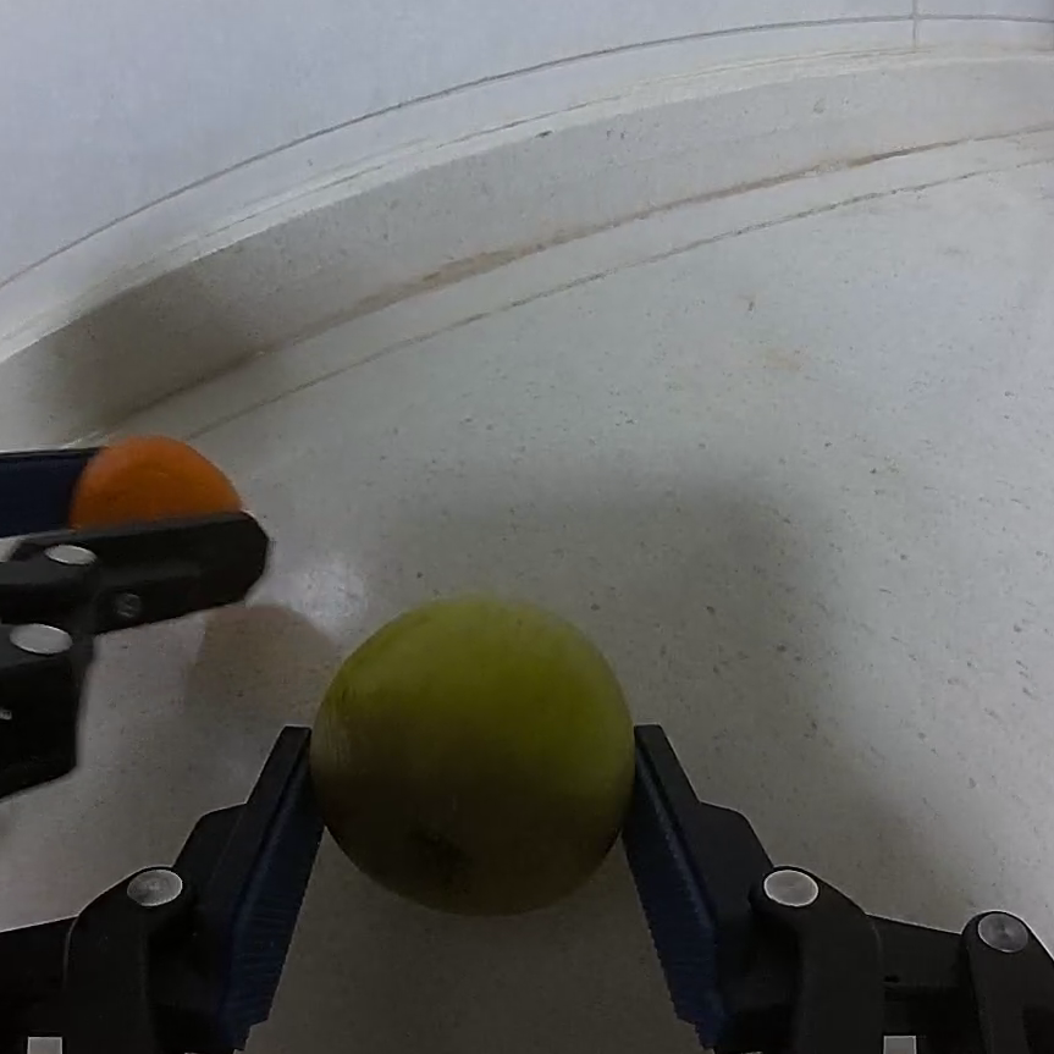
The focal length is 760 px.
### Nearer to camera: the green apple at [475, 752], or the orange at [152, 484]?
the green apple

